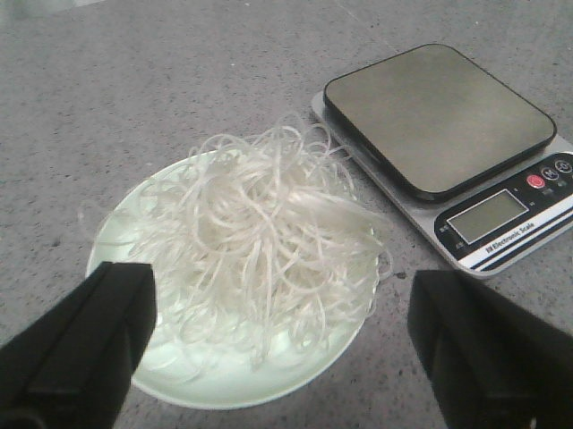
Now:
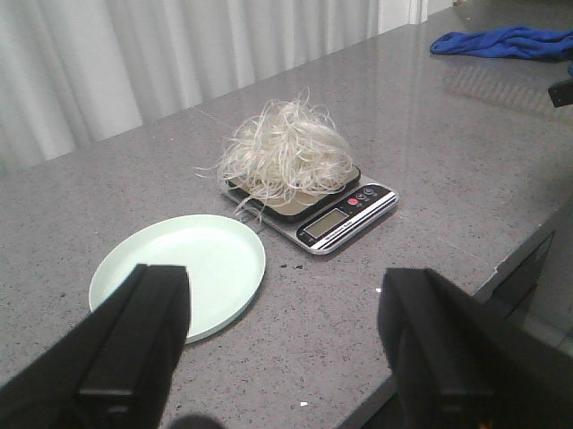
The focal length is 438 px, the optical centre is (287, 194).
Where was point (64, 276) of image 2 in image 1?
[63, 209]
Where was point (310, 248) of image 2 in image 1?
[458, 262]
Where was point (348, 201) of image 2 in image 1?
[528, 180]
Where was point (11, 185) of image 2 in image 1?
[20, 38]
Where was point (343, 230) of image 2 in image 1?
[519, 238]
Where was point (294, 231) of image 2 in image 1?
[429, 219]
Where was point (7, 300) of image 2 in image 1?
out of view
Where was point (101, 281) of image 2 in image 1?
[111, 240]
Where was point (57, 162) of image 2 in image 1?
[86, 13]
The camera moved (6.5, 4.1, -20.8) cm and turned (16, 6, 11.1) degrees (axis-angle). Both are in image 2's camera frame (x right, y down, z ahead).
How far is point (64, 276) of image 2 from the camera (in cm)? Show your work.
Same point in image 1: (63, 209)
Lens distortion: small
With the camera's turn undone = (63, 209) rotated by (-16, -6, -11.1) degrees = (5, 396)
Disparity in y = 396 - 276 = 120 px
Pixels from centre = 396 - 194 = 202 px
Depth = (focal length · move down - pixels from centre · move ahead) / disparity = (438 · 4.1 - 202 · (-20.8)) / 120 = (1795.8 - (-4201.6)) / 120 = 5997.4 / 120 = 50.0 cm
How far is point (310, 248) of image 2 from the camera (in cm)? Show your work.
Same point in image 1: (458, 262)
Lens distortion: small
With the camera's turn undone = (458, 262) rotated by (-16, -6, -11.1) degrees = (440, 358)
Disparity in x = 440 - 310 = 130 px
Pixels from centre = 440 - 287 = 153 px
Depth = (focal length · move right - pixels from centre · move ahead) / disparity = (438 · 6.5 - 153 · (-20.8)) / 130 = (2847 - (-3182.4)) / 130 = 6029.4 / 130 = 46.4 cm
